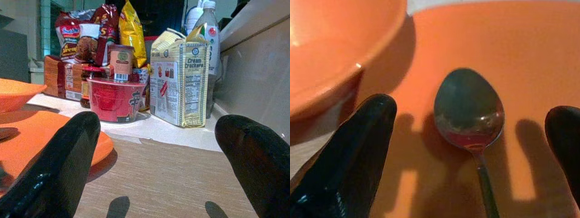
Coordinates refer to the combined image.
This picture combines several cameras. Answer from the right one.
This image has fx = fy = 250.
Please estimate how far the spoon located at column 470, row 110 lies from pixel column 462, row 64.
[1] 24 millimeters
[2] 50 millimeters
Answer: [2] 50 millimeters
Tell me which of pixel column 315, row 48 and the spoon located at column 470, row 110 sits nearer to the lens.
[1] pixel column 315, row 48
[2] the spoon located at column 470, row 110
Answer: [2] the spoon located at column 470, row 110
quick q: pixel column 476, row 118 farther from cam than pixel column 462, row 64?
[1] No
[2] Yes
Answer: [1] No
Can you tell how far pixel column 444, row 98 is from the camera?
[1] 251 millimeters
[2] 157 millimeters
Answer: [2] 157 millimeters
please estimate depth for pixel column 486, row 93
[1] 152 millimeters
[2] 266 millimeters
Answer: [1] 152 millimeters
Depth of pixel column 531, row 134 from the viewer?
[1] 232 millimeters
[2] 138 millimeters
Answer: [2] 138 millimeters
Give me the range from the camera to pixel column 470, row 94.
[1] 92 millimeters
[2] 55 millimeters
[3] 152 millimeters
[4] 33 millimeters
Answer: [3] 152 millimeters
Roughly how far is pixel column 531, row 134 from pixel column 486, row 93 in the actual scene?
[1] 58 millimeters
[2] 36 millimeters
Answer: [2] 36 millimeters
